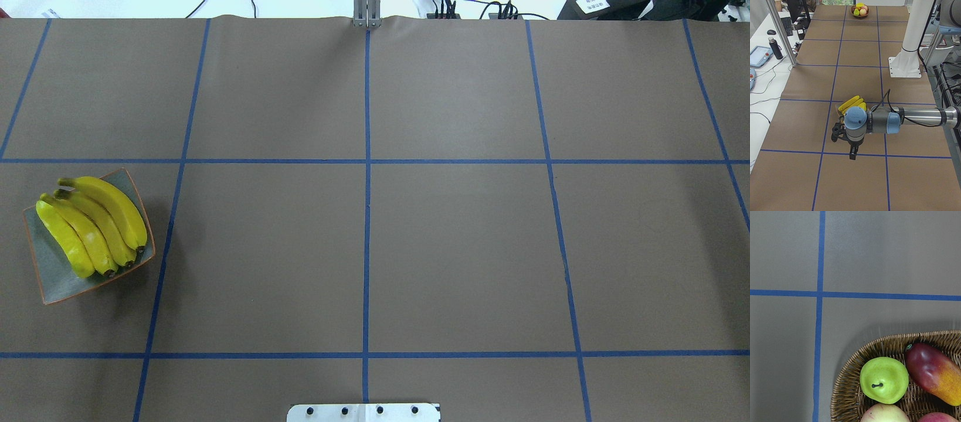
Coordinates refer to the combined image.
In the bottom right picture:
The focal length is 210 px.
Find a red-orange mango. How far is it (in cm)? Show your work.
Position in the image: (936, 372)
Edges: (924, 389), (949, 358)
Size in pixels = √((949 − 924)² + (389 − 358)²) = 40 px
Physical size ≈ 6.1 cm
Depth = focal length × physical size ÷ size in pixels = 210 × 6.1 ÷ 40 = 32.0 cm
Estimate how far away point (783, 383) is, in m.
0.359
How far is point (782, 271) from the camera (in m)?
0.373
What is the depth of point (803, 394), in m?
0.360
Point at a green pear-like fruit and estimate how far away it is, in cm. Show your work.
Position in the image: (884, 380)
Edges: (860, 370), (907, 388)
Size in pixels = √((907 − 860)² + (388 − 370)²) = 50 px
Physical size ≈ 7.4 cm
Depth = focal length × physical size ÷ size in pixels = 210 × 7.4 ÷ 50 = 31.1 cm
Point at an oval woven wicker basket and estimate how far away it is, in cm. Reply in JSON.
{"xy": [848, 380], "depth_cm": 34.3}
